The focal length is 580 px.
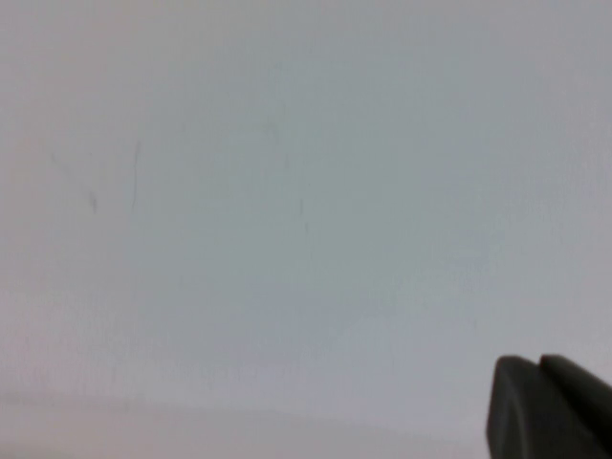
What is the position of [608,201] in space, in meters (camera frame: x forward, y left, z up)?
(0.386, -0.200, 0.027)

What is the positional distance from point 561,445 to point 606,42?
35.4 centimetres

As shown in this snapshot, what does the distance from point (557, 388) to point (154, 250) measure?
1.108 ft

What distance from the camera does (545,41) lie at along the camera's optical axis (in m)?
0.37

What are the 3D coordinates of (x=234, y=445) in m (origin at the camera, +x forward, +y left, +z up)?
(0.426, 0.051, -0.149)

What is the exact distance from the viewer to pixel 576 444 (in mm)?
85

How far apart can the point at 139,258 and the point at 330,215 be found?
0.448ft

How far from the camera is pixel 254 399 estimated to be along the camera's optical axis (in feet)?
1.39

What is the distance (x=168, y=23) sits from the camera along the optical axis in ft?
1.22

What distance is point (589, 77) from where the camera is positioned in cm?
36.9

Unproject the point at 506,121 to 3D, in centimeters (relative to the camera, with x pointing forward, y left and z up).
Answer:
(37.7, -13.0, 7.7)

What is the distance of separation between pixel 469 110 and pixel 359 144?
73 millimetres

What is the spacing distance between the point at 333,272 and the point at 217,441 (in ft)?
0.50

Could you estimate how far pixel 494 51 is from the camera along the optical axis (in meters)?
0.37

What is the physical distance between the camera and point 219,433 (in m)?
0.43

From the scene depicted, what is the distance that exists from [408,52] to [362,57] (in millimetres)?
29

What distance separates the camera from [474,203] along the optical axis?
15.31 inches

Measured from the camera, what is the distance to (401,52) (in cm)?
37.1
